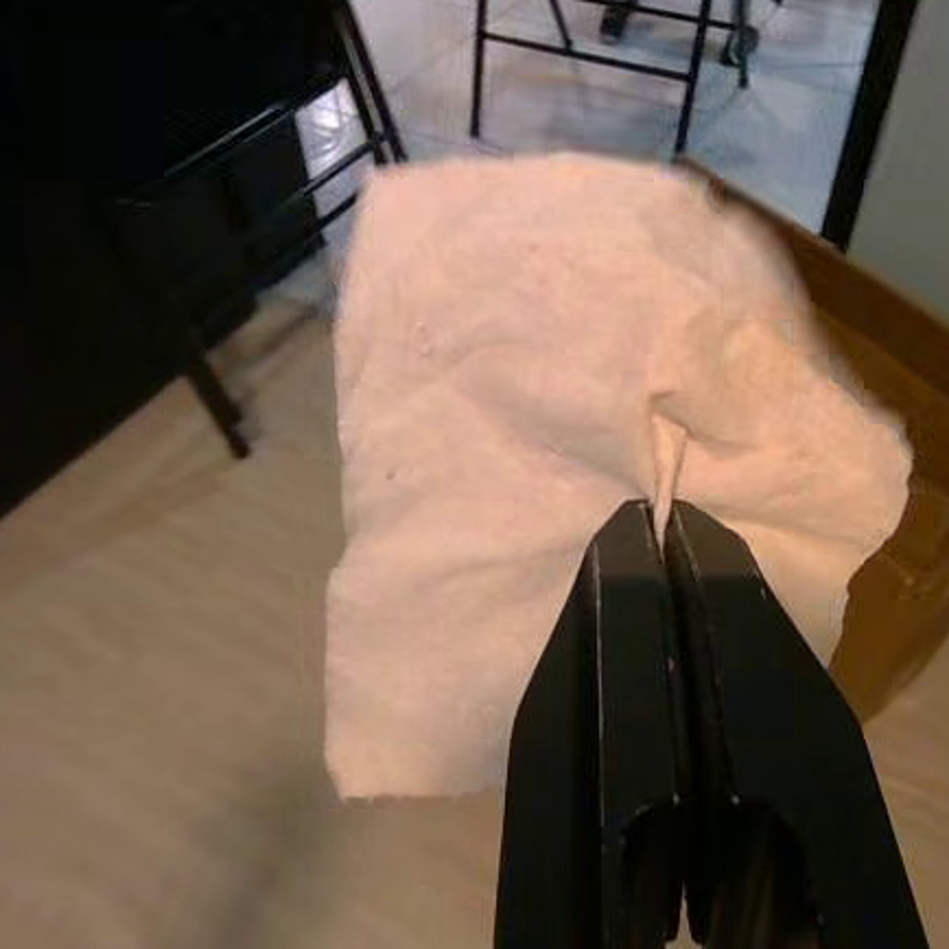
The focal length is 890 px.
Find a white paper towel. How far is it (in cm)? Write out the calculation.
Pixel: (571, 342)
Opposite edges: (344, 475), (906, 475)
Span in the image = 906 - 344 = 562 px
Physical span: about 8.5 cm
Depth = focal length * physical span / span in the image = 890 * 8.5 / 562 = 13.5 cm
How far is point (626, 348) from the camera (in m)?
0.124
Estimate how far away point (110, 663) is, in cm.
91.0
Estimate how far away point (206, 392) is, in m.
0.999
